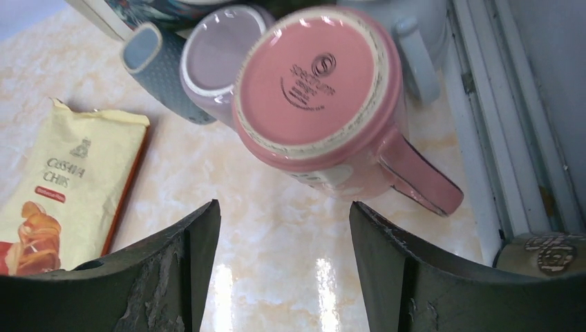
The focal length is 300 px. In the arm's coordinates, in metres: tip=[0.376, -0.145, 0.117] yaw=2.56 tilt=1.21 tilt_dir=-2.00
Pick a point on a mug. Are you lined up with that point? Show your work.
Mug: at (320, 117)
Going straight down, the gripper lands at: (334, 229)
Gap right in the image: about 0.025 m (as if seen from straight overhead; perspective puts the point's pixel left of the landing spot)
Gap up in the image: about 0.036 m
Image right, in the arm's axes = (cos(yaw), sin(yaw)) = (cos(2.56), sin(2.56)) = (-0.836, 0.549)
Image up, in the arm's axes = (-sin(yaw), cos(yaw)) = (-0.549, -0.836)
Move = gap right * image right + gap up * image up = 0.025 * (-0.836, 0.549) + 0.036 * (-0.549, -0.836) = (-0.041, -0.016) m
Goal = tip + move = (0.376, -0.145) + (-0.041, -0.016) = (0.335, -0.161) m
Distance to move = sqrt((-0.041)^2 + (-0.016)^2) = 0.044 m
Lined up (within 0.02 m)? 0.044 >= 0.02, so no
